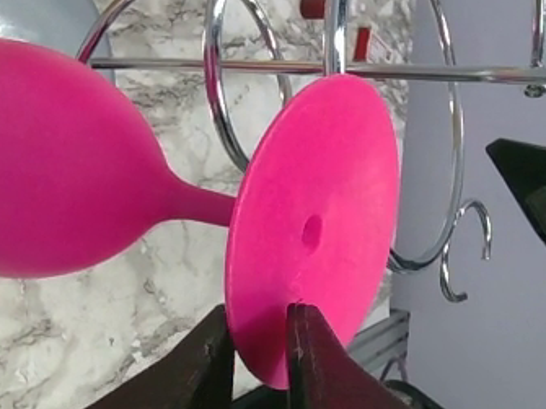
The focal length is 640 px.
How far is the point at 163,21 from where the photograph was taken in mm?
443

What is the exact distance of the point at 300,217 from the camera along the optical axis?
0.471 feet

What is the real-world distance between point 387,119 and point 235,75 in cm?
36.7

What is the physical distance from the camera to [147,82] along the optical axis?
436 millimetres

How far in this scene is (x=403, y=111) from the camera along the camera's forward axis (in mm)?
839

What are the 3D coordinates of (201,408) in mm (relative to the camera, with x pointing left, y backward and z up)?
(9, -83, -27)

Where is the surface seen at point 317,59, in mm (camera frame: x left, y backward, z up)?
(-43, -629, 141)

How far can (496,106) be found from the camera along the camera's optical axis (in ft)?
2.745

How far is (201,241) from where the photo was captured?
1.655 feet

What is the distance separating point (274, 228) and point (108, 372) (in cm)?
33.5

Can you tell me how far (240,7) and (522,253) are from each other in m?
0.521

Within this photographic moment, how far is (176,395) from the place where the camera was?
0.289ft

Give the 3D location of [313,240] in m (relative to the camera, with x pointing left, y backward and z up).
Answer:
(-0.010, -0.150, -0.009)

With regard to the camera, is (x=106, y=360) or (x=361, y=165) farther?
(x=106, y=360)

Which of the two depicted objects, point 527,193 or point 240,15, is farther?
point 240,15

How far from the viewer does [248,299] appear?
0.129 m

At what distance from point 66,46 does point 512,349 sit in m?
0.711

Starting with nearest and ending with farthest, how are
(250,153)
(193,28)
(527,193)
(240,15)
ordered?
(527,193)
(193,28)
(240,15)
(250,153)

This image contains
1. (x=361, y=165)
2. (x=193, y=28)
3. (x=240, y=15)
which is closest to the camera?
(x=361, y=165)

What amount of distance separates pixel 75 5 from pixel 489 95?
62.5 cm

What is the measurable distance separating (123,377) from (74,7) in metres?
0.245

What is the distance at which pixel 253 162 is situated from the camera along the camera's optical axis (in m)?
0.125
